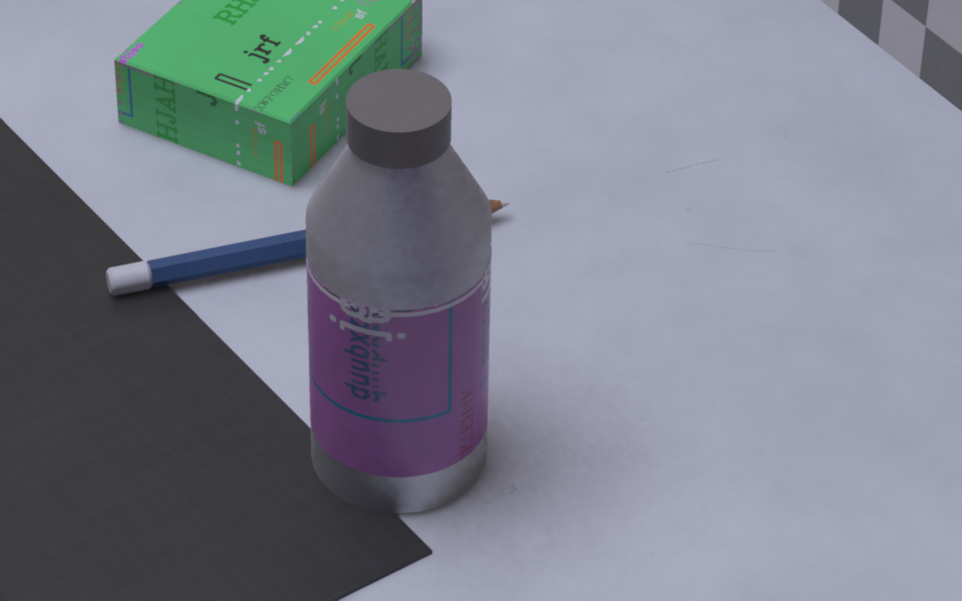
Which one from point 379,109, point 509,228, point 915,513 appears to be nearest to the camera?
point 379,109

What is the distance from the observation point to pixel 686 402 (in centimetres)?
105.1

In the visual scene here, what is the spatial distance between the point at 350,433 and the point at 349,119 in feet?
0.346

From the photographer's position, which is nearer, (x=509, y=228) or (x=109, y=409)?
(x=109, y=409)

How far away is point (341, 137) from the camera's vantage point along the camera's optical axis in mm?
1152

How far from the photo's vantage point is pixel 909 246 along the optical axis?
1.112 metres

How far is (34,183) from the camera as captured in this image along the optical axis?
3.700 feet

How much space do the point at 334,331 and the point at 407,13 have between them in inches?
8.85

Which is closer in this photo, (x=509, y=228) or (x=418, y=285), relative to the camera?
(x=418, y=285)

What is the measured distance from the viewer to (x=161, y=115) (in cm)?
114.2

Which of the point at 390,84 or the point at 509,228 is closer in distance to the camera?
the point at 390,84

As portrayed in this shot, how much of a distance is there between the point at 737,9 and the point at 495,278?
0.178m

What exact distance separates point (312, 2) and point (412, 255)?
0.240 m

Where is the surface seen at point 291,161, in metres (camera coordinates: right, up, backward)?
(-0.064, 0.047, -1.123)

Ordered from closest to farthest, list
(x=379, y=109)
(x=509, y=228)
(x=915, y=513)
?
(x=379, y=109), (x=915, y=513), (x=509, y=228)

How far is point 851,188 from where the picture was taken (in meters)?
1.135

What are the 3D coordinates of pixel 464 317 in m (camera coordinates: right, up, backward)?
(-0.005, -0.005, -0.968)

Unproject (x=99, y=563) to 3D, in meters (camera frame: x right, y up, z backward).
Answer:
(-0.113, -0.078, -0.990)

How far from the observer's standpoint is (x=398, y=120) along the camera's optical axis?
3.063 feet

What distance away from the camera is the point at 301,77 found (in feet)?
3.712

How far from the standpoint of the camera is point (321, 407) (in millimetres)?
997

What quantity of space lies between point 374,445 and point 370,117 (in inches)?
4.33

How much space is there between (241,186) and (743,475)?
8.44 inches
